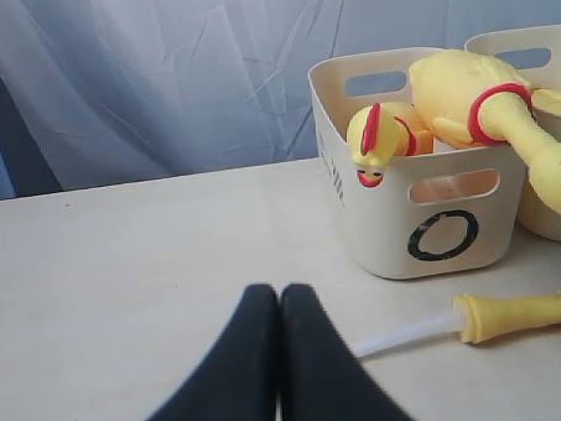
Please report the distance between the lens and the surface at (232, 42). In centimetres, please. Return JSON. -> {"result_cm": 85}
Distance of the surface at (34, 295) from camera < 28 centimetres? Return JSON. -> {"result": false}
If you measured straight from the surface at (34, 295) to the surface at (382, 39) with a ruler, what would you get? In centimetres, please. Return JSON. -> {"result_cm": 57}
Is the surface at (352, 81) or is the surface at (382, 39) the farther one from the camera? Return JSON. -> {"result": "surface at (382, 39)"}
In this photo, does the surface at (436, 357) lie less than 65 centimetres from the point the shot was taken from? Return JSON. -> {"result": true}
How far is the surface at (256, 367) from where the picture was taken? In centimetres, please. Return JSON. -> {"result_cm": 9}
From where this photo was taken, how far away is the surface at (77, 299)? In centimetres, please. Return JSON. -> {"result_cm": 61}
